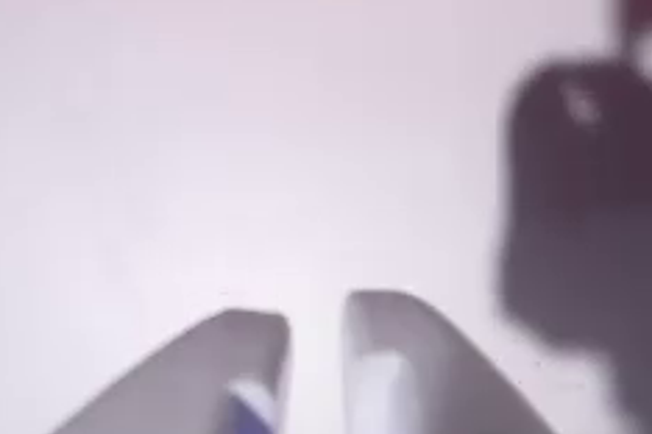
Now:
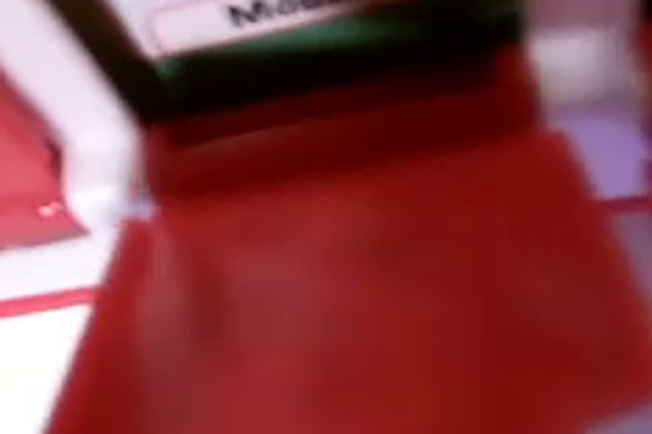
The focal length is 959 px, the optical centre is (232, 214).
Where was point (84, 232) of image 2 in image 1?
out of view
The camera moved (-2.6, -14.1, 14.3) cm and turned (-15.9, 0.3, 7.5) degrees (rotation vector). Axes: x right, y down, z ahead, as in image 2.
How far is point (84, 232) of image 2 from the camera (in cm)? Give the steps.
Same point in image 1: out of view, so can't triangulate
Depth ≈ 7.0 cm
